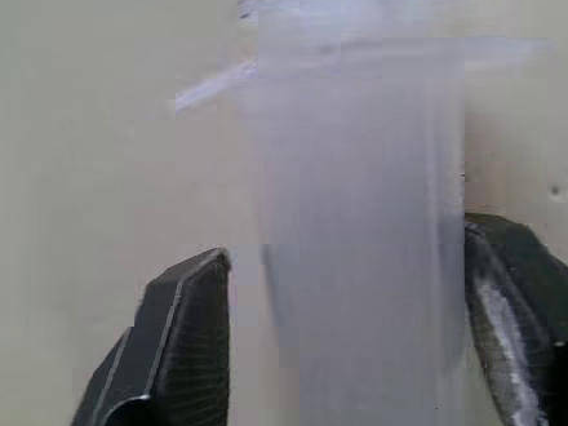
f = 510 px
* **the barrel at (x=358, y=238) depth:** 8.2cm.
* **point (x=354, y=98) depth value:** 7.9cm.
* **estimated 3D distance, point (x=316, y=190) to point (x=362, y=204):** 0.8cm.
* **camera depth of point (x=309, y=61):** 8.1cm.
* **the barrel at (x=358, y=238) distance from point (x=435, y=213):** 1.3cm.
